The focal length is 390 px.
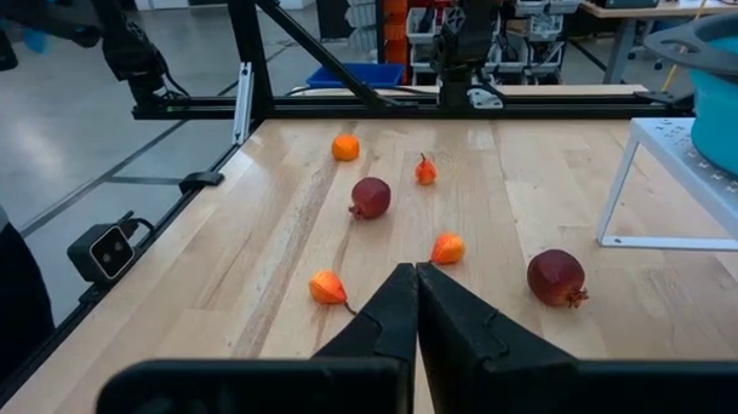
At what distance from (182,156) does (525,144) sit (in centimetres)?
249.5

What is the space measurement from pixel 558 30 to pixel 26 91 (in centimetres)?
488.2

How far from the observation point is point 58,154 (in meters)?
2.741

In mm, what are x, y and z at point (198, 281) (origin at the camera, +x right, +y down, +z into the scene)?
(-176, 77, 406)

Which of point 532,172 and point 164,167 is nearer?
point 532,172

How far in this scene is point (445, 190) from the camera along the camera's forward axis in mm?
520

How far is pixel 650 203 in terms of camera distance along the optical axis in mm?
468

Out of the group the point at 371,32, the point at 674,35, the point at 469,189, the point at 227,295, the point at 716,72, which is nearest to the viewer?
the point at 716,72

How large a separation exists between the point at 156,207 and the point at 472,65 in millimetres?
1958

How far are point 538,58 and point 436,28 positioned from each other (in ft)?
1.974

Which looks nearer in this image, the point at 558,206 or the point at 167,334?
the point at 167,334

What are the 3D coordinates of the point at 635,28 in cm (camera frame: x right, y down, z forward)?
(155.1, -104.0, 226.1)

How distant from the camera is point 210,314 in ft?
1.213

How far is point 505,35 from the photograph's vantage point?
7.173 ft

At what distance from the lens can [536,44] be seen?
85.54 inches

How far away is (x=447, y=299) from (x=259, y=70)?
0.722 meters

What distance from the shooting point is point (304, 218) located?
19.17 inches

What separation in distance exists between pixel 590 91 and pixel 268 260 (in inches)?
27.26

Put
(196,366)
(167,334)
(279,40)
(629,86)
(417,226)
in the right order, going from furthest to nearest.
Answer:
(279,40) → (629,86) → (417,226) → (167,334) → (196,366)

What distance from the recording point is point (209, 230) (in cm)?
47.9

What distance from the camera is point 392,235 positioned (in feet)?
1.474

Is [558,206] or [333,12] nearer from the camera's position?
[558,206]

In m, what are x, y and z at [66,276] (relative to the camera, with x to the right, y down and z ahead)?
(-1.305, 0.300, 1.696)
